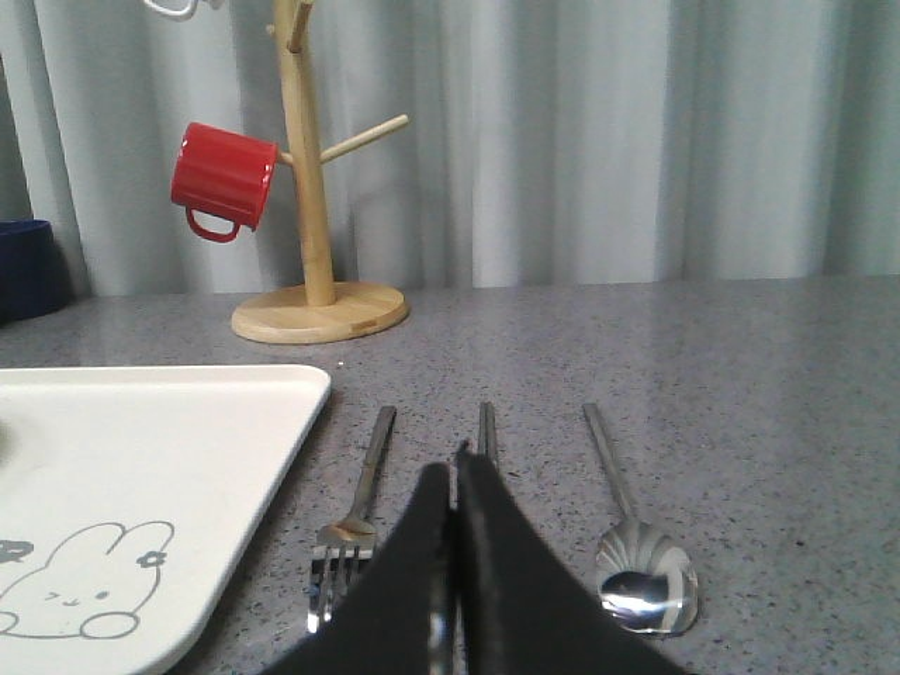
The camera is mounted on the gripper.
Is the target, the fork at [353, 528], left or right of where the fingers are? That's left.
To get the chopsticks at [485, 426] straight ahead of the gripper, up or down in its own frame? It's down.
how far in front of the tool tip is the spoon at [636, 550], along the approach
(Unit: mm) 127 millimeters ahead.
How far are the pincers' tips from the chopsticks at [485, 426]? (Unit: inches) 10.9 inches from the fingertips.
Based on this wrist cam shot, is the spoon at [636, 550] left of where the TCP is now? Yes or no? No
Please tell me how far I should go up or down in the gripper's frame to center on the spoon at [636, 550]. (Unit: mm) The gripper should go 109 millimeters down.
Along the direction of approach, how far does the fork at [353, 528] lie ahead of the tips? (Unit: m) Around 0.132 meters forward.
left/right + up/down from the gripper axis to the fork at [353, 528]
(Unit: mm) The gripper should go 41 millimeters left and 103 millimeters down.
